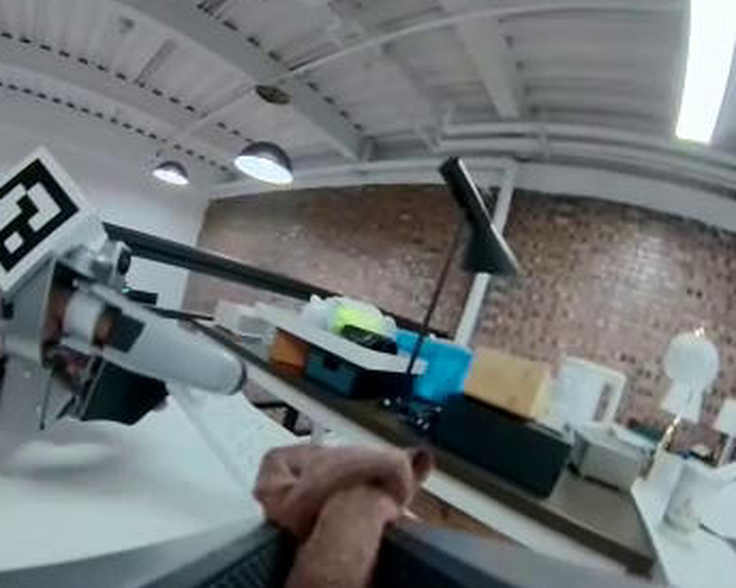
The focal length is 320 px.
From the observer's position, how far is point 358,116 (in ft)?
11.39

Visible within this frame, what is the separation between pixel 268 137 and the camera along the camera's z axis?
171.88 inches

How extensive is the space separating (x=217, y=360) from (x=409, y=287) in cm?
299.2

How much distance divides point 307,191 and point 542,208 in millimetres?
2917

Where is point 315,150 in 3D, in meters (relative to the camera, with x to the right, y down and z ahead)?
(-0.688, -2.011, 4.443)

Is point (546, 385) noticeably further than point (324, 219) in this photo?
No

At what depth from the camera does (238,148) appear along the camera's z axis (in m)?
4.54

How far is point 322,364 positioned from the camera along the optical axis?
64.0 centimetres

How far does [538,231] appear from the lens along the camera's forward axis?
8.412 feet

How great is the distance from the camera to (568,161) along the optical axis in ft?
8.24

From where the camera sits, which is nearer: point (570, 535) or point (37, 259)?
point (37, 259)

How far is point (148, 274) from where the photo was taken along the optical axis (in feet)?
17.61

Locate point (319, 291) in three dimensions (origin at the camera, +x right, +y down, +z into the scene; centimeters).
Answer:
(-22.0, -1.3, 148.8)

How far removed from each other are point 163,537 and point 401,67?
2.93m

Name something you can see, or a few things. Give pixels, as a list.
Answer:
- brown cloth (334, 501)

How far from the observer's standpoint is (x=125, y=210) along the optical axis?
4.68 meters

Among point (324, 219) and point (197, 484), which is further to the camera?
point (324, 219)

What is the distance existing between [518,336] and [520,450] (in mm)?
2255
